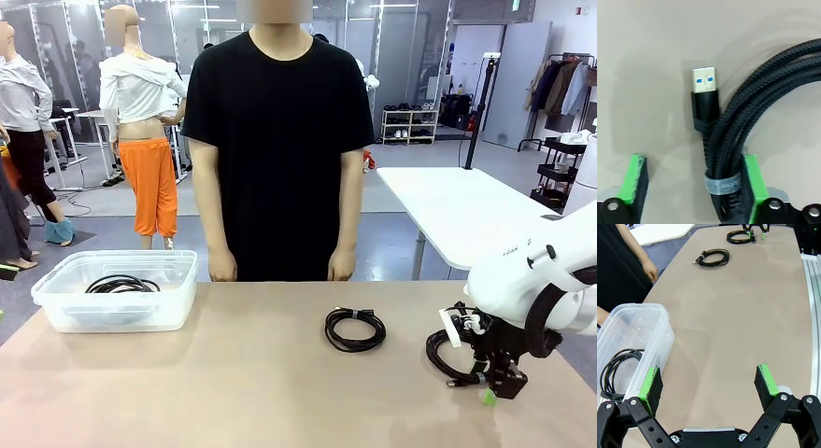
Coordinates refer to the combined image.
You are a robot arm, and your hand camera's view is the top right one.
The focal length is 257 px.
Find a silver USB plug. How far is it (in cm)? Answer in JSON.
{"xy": [704, 82], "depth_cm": 12.8}
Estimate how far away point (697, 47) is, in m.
0.13
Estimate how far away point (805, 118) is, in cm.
14.2
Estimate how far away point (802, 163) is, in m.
0.15
